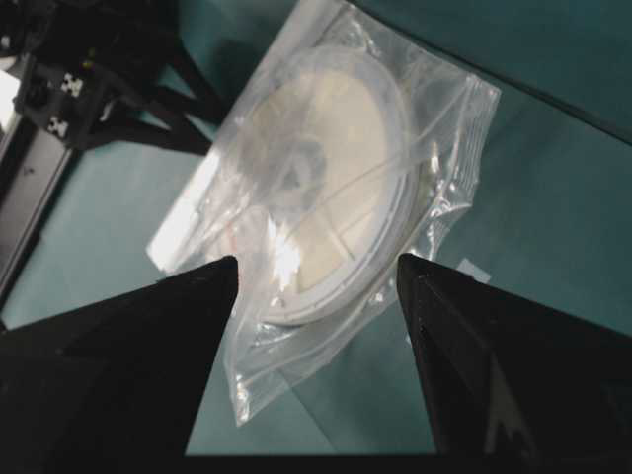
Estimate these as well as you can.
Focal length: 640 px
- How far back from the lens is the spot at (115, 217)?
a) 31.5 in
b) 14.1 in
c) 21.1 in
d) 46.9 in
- c
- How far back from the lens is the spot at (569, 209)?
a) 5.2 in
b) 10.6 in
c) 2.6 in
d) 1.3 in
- b
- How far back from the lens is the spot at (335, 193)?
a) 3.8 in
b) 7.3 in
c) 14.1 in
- c
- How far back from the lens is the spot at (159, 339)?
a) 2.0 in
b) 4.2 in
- b
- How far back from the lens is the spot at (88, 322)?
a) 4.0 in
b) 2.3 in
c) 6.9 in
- a
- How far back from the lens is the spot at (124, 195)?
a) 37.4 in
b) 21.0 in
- b
